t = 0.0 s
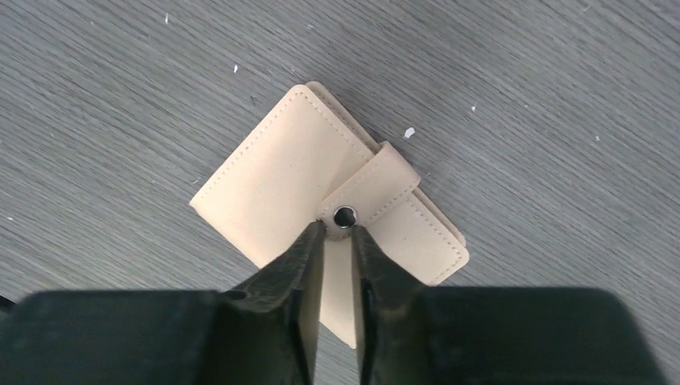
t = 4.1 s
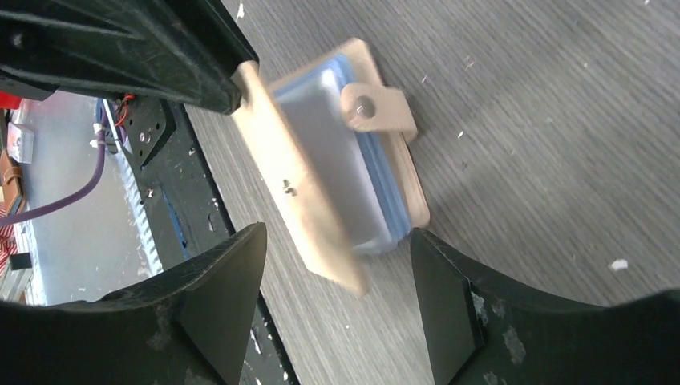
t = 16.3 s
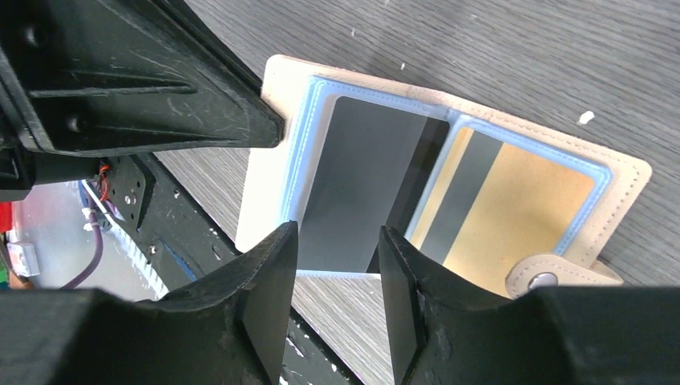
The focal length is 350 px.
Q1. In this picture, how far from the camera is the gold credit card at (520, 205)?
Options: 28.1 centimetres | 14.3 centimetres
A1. 14.3 centimetres

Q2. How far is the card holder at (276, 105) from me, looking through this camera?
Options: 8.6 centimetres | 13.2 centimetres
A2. 13.2 centimetres

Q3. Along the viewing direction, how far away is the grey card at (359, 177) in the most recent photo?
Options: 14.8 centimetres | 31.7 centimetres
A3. 14.8 centimetres

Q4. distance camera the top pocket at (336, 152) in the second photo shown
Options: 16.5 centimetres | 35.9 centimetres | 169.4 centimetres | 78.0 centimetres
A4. 16.5 centimetres

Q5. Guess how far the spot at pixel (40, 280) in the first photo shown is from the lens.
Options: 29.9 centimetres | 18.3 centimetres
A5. 18.3 centimetres

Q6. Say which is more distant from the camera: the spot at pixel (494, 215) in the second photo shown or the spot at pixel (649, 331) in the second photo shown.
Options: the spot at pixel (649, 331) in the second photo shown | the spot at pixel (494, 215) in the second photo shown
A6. the spot at pixel (494, 215) in the second photo shown

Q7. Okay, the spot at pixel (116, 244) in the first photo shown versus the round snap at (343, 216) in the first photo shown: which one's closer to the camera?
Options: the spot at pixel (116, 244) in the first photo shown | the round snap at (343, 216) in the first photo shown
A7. the round snap at (343, 216) in the first photo shown

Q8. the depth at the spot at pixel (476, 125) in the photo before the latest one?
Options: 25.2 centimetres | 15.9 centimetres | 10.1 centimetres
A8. 15.9 centimetres

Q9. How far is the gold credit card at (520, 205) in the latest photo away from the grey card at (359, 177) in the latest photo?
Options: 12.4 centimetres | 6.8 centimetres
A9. 6.8 centimetres

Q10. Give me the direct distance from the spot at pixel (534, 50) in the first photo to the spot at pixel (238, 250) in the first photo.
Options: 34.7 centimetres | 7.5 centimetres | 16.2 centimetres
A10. 16.2 centimetres

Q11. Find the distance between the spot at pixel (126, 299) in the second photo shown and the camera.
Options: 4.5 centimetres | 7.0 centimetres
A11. 7.0 centimetres

